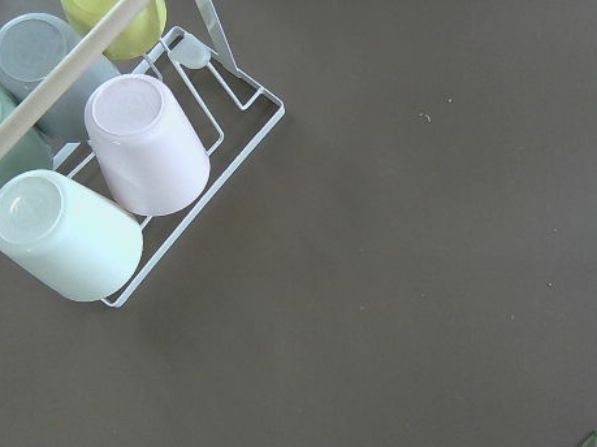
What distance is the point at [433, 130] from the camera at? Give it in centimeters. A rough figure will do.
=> 53
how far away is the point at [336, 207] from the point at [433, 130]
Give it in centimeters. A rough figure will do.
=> 11
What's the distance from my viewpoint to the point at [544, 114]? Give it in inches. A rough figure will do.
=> 21
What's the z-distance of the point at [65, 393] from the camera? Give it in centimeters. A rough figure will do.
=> 50
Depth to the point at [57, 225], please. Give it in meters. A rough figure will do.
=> 0.36
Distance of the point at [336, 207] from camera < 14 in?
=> no
